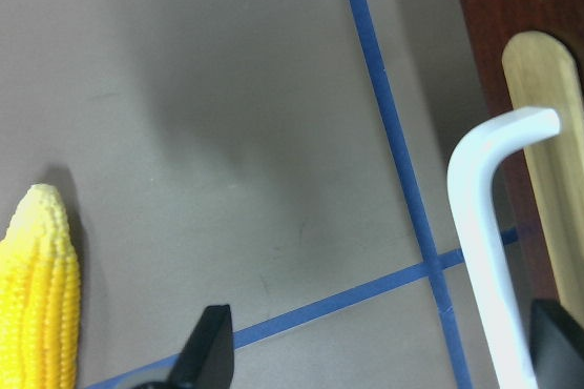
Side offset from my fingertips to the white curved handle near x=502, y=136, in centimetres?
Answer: right 3.6 cm
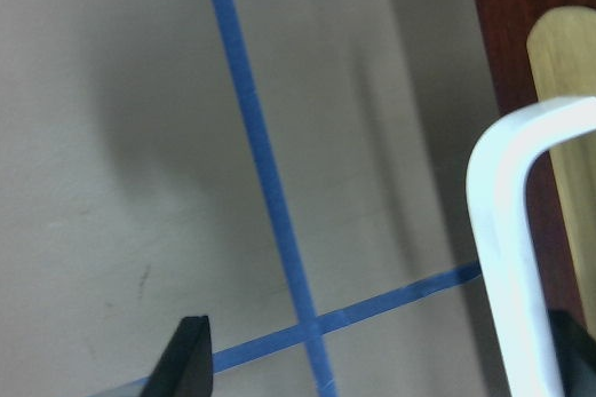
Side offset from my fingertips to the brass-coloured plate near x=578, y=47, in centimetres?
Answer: right 5.4 cm
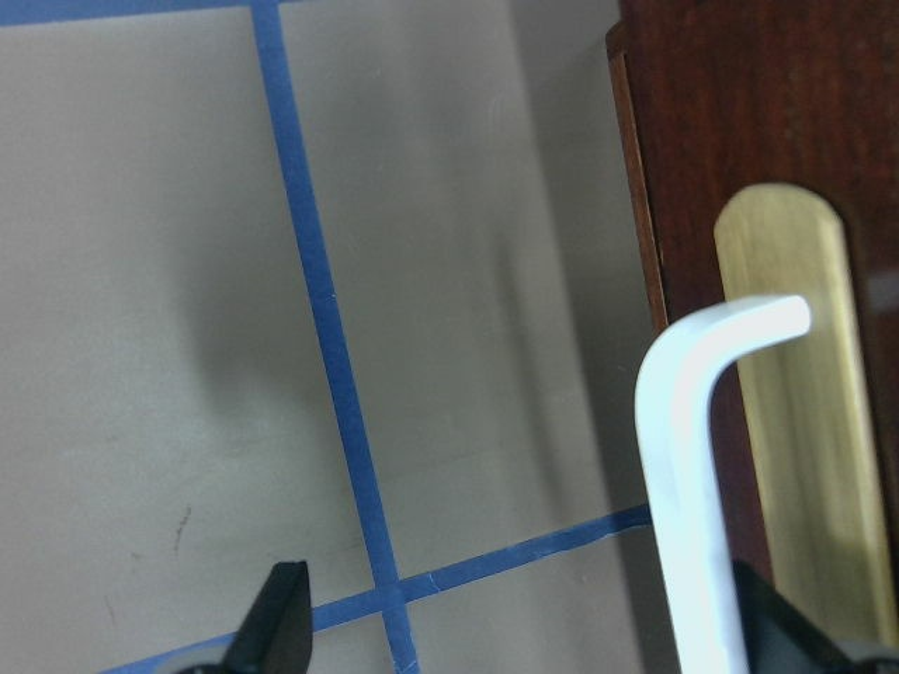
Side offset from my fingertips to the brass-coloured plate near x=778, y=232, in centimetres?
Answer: right 6.0 cm
